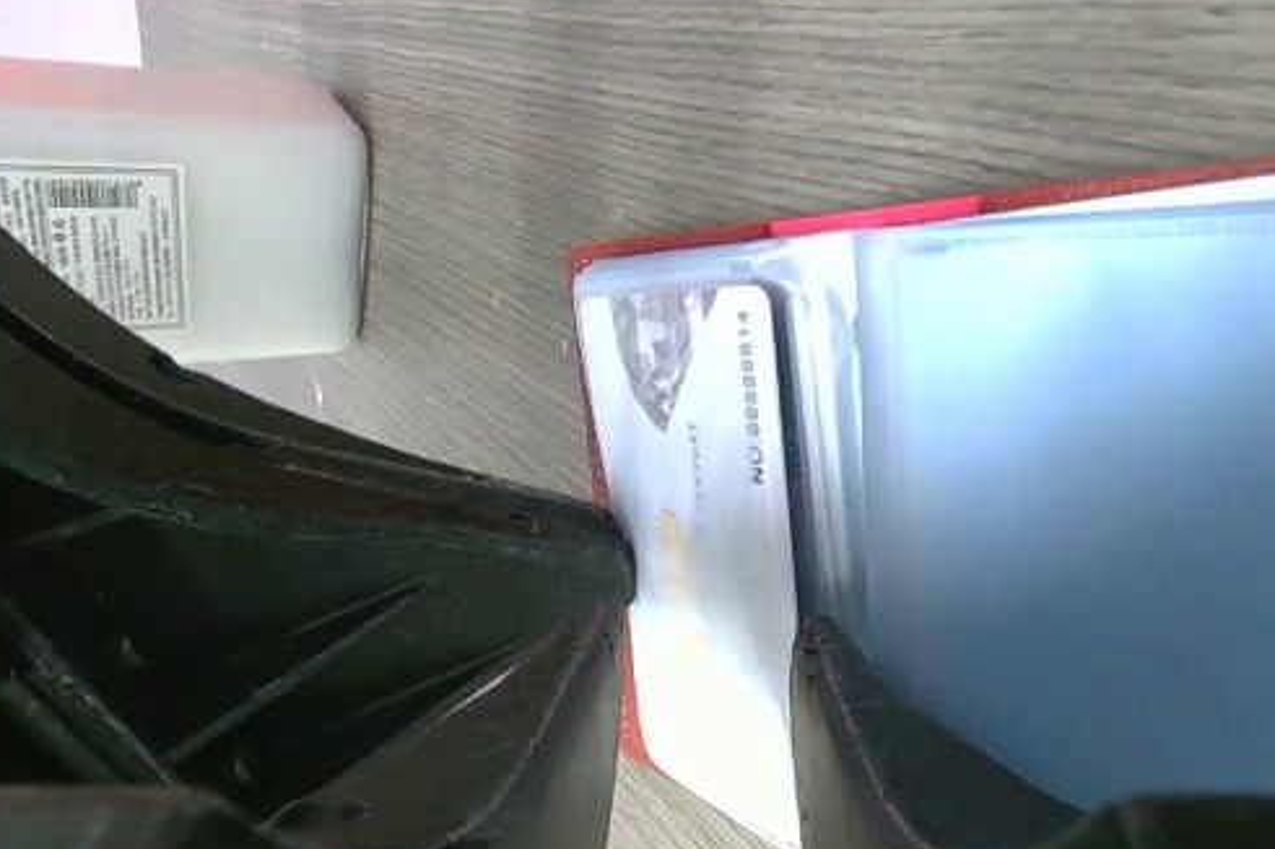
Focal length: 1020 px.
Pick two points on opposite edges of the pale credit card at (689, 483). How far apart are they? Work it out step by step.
Real size ~ 9.4 cm
Edge pixels: (673, 288), (716, 806)
Size in the image = sqrt((716 - 673)**2 + (806 - 288)**2) = 520 px
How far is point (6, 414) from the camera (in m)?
0.120
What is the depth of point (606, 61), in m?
0.186
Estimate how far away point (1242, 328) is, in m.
0.096
